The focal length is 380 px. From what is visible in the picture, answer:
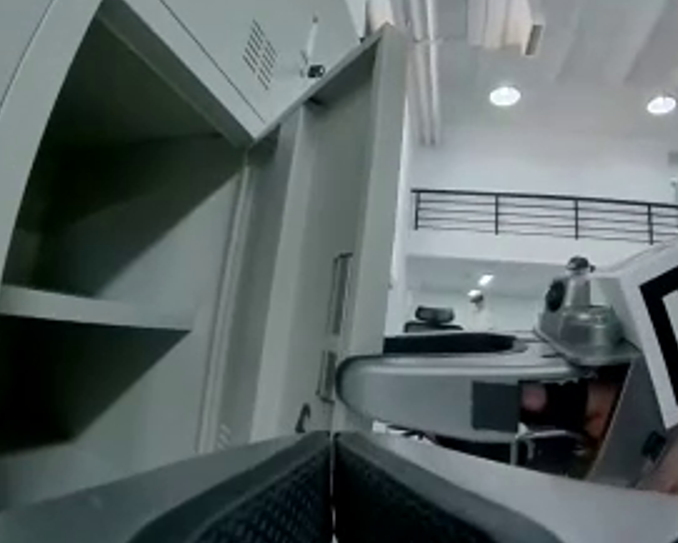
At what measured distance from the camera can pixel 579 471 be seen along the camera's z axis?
0.448 feet

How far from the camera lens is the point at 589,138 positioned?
5.593 m

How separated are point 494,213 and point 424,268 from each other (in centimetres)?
152.7

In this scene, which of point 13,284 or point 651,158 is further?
point 651,158

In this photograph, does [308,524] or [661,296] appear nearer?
[308,524]

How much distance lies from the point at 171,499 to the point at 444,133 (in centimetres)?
712.9

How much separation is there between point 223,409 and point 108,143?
42.1 centimetres

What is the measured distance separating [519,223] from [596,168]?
1639 millimetres

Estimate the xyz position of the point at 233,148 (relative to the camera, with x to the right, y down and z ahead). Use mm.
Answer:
(-131, -153, 446)

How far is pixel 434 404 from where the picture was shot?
15.9cm

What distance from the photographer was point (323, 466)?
10.0cm

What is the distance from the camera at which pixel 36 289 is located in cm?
51.2

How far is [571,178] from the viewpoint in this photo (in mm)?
5700

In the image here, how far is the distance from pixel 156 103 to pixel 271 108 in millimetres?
147

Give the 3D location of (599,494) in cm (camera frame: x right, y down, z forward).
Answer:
(5.3, 4.6, 6.4)

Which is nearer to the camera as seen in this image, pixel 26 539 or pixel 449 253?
pixel 26 539

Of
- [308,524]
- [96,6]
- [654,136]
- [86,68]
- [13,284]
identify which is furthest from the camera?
[654,136]

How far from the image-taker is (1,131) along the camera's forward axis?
0.148 m

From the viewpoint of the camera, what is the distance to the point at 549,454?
0.156m

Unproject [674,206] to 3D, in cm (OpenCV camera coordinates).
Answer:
(554.0, -99.8, 507.8)

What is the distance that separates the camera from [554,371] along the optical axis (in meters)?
0.143

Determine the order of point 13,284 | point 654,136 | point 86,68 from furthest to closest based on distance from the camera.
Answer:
point 654,136 → point 13,284 → point 86,68

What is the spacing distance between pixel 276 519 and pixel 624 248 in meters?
7.140
